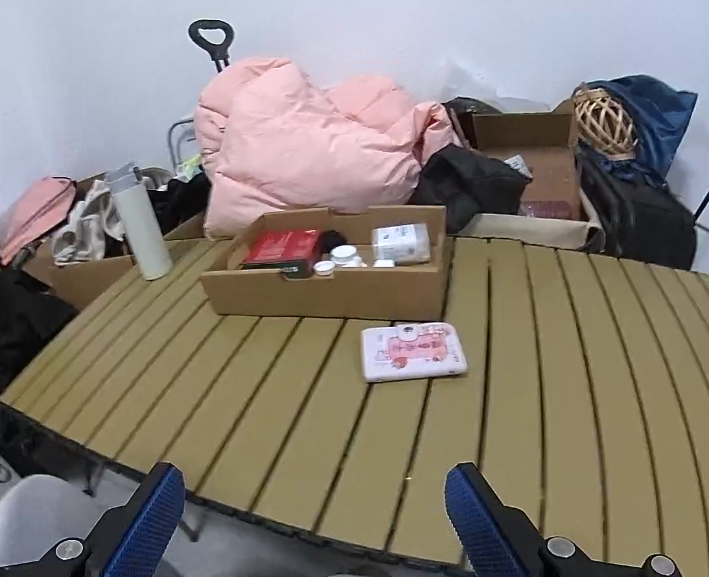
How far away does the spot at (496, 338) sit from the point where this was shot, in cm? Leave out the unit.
43.3
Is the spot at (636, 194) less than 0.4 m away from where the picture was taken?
No.
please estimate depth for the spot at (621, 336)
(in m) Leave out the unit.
0.412
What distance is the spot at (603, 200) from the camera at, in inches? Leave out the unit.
24.9
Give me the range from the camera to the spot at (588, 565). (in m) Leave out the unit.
0.059
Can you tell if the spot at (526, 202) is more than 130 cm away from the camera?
No.
